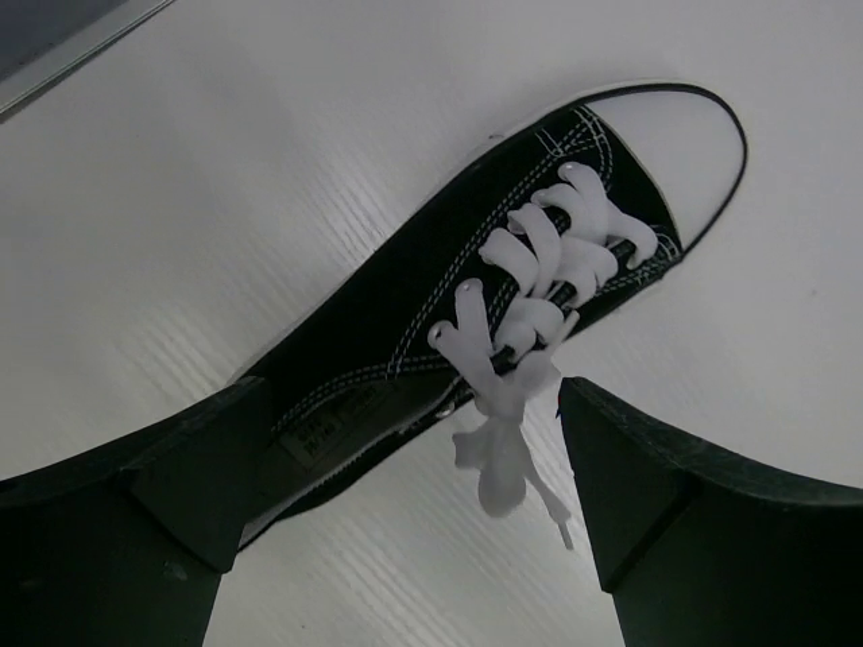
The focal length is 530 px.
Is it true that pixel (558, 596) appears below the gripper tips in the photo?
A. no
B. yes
B
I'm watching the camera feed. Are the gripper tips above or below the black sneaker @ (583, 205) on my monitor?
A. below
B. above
A
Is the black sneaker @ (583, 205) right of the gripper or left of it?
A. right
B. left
A
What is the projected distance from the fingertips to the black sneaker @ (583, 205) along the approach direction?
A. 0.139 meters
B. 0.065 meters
B
